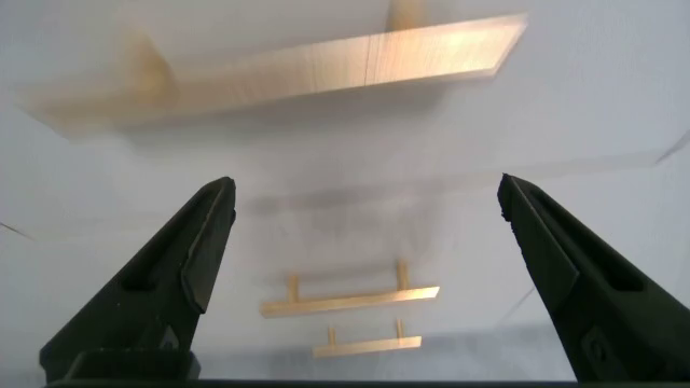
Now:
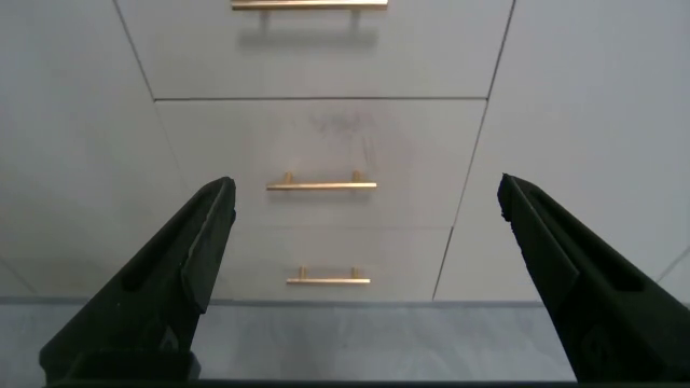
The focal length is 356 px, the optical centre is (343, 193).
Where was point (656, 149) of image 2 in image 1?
out of view
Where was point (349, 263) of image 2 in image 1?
[394, 324]
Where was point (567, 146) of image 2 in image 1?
out of view
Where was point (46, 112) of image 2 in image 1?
out of view
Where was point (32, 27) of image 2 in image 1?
out of view
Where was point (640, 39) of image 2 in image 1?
out of view
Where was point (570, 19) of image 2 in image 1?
out of view
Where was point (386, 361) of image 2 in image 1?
out of view
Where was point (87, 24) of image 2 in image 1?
out of view
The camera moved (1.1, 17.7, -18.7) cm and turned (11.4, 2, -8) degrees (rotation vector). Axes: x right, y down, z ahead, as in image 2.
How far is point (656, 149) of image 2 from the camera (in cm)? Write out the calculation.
Match in image 1: out of view, so can't triangulate
Estimated depth ~ 50.4 cm
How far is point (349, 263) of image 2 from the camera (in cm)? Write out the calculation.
Match in image 1: (394, 324)
Lens distortion: small
With the camera's turn undone = (394, 324) rotated by (-11.4, -2, 8) degrees = (360, 417)
Parallax in y = 417 - 263 = 154 px
Pixels from centre = 417 - 193 = 224 px
Depth = (focal length * move down - pixels from centre * move ahead) / parallax = (356 * 17.7 - 224 * (-18.7)) / 154 = (6301.2 - (-4188.8)) / 154 = 10490 / 154 = 68.1 cm
